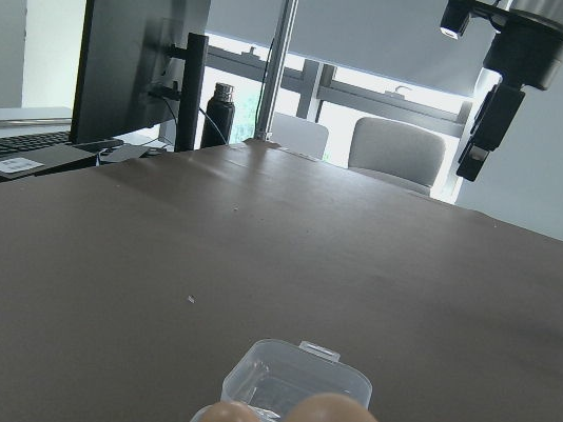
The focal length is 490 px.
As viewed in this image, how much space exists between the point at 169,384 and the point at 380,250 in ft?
1.45

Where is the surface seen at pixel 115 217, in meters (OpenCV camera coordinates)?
(-0.215, 0.008, 0.645)

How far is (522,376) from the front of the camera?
0.50 metres

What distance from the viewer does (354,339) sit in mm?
499

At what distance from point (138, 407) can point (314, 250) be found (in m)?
0.38

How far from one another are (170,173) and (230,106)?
0.41m

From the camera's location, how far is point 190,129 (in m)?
1.05

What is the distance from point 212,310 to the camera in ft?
1.61

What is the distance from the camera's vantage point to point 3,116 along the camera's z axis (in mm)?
1289

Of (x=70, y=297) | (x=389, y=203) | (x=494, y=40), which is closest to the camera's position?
(x=70, y=297)

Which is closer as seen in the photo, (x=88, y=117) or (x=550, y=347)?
(x=550, y=347)

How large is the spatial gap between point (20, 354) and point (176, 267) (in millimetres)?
200

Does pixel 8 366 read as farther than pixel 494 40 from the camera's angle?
No

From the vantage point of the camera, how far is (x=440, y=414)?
0.42 m

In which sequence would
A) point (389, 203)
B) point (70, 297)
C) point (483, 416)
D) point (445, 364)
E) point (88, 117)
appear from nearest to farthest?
point (483, 416), point (70, 297), point (445, 364), point (88, 117), point (389, 203)

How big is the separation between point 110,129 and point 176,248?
394 millimetres

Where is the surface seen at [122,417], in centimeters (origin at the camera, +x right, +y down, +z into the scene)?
(-11.0, 14.3, 34.1)

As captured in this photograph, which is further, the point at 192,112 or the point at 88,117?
the point at 192,112

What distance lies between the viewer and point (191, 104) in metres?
1.03

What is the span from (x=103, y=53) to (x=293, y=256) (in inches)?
17.84

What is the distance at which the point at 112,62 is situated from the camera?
826 millimetres

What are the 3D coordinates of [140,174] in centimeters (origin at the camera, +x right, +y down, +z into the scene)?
(-23.4, -6.1, 82.7)

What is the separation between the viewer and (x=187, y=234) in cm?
64.6
